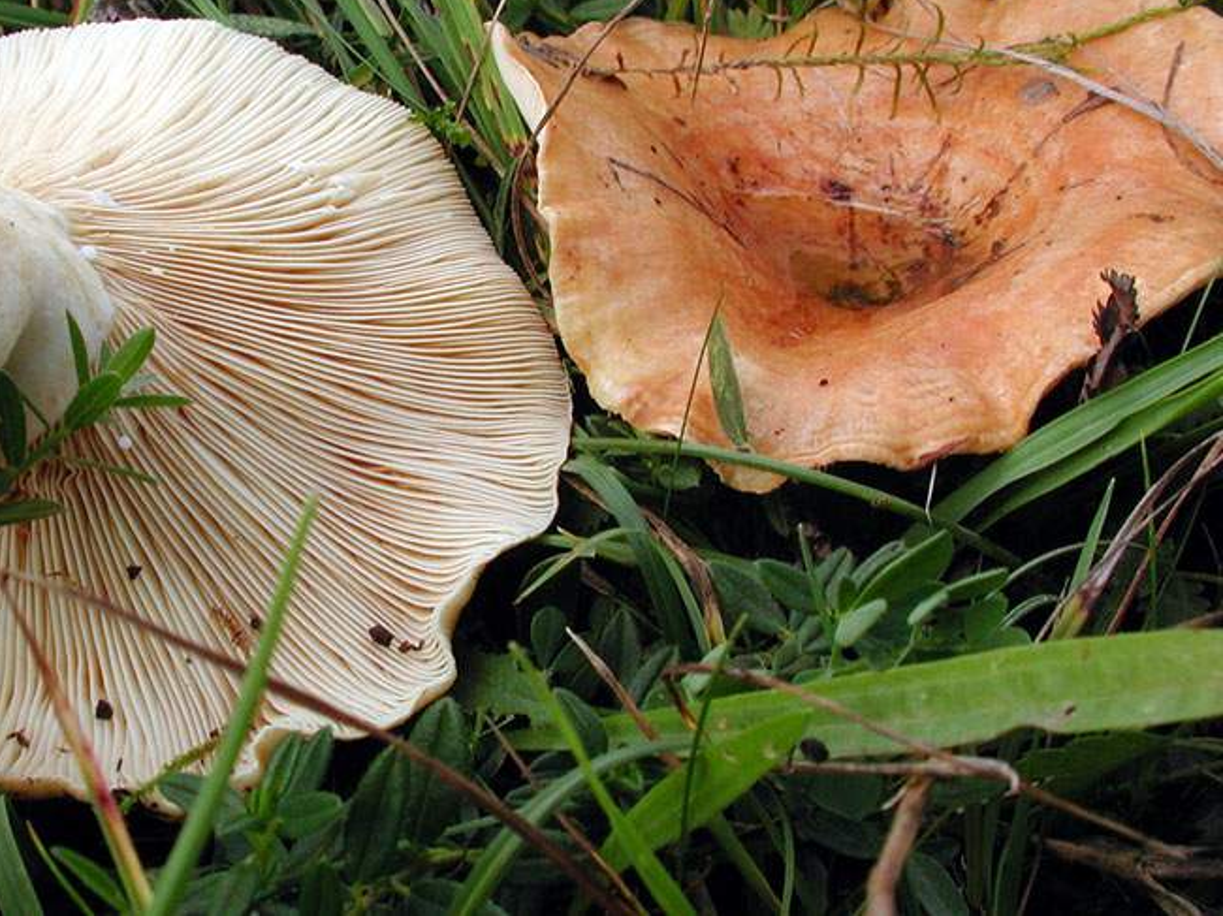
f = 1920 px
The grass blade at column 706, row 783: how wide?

Edge to edge, the grass blade at column 706, row 783 spans 0.7 cm.

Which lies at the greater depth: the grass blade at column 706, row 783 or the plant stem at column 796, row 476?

Measured from the camera, the farther of the grass blade at column 706, row 783 and the plant stem at column 796, row 476 is the plant stem.

